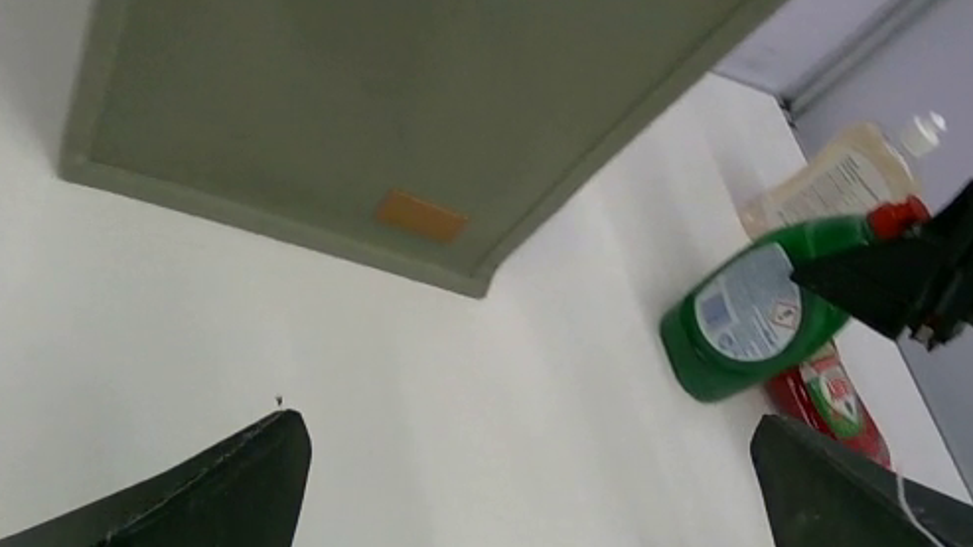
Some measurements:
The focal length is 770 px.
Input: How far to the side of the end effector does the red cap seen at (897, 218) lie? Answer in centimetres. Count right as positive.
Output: 20.7
